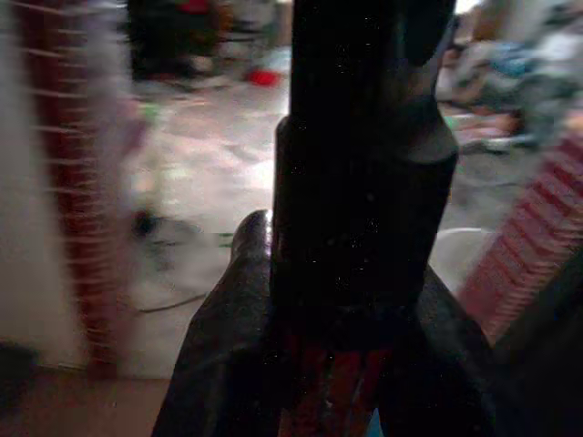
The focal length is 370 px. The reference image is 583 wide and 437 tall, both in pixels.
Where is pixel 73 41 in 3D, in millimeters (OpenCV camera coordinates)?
(-266, -211, 439)

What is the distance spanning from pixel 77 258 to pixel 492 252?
875mm

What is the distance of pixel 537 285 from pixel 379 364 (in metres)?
0.84

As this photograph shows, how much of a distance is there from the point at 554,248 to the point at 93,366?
99.4 centimetres

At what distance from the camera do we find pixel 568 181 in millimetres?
693

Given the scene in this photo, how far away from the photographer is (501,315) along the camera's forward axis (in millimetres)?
819

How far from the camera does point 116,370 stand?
83.5cm

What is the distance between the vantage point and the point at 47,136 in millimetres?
498

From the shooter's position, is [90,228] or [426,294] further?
[90,228]

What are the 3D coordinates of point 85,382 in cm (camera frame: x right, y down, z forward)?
(-47.3, 37.1, 82.4)

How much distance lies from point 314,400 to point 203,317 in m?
0.03

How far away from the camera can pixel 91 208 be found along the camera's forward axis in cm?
57.2

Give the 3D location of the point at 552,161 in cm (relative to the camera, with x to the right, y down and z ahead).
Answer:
(51.6, -11.3, 74.0)

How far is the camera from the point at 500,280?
32.89 inches

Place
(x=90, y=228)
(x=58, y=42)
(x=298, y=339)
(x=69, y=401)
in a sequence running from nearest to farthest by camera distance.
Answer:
(x=298, y=339) < (x=58, y=42) < (x=90, y=228) < (x=69, y=401)

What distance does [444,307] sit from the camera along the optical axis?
0.06 metres

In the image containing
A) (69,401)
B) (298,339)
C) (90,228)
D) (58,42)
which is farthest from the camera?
(69,401)

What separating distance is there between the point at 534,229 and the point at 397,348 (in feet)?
2.77

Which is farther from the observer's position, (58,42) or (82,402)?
(82,402)

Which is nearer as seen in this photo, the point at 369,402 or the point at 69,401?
the point at 369,402

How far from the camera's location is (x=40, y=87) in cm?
45.9

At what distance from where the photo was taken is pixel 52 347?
0.82 m

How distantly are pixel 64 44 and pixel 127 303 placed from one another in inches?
21.83
